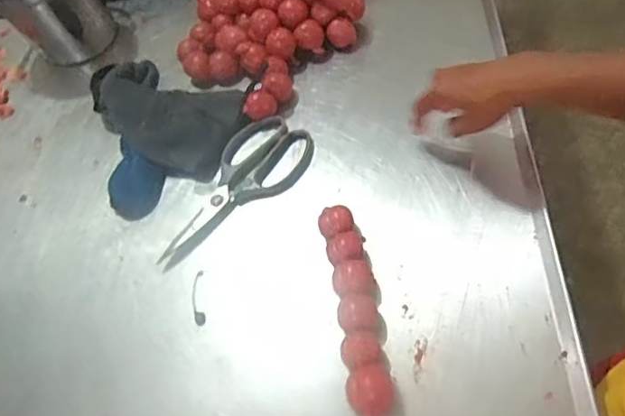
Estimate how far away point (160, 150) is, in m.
0.64
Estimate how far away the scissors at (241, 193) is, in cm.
61.0
